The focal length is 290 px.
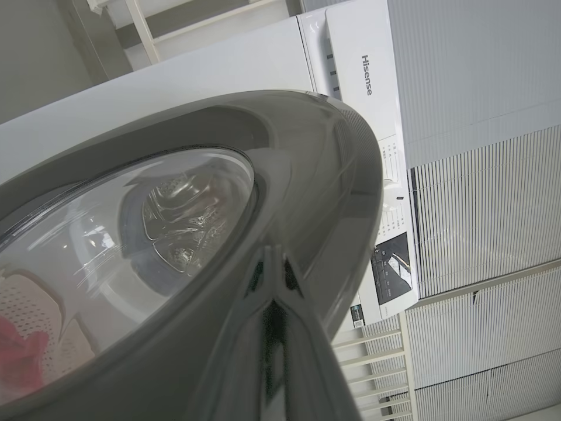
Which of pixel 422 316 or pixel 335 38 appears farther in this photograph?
pixel 422 316

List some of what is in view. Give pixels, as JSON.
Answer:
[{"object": "washing machine door", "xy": [317, 175]}]

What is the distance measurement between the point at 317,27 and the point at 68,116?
0.371 m

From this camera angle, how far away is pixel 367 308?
599 millimetres

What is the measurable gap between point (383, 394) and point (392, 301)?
2.080m

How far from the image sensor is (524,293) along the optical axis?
5.682ft

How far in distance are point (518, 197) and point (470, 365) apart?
1319 millimetres

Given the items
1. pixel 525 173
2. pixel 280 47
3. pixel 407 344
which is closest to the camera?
pixel 280 47

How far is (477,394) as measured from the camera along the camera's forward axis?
2.152 m

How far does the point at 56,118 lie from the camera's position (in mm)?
399

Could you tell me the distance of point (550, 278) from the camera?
168.3 cm

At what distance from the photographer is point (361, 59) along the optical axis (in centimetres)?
39.9

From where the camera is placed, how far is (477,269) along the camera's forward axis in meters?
1.671

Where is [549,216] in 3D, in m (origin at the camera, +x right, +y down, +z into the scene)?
(1.456, 0.031, 1.496)

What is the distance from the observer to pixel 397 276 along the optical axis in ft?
1.922

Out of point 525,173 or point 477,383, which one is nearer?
point 525,173

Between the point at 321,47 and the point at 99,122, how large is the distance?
333 millimetres

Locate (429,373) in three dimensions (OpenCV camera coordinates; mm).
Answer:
(1096, 1206, 2096)
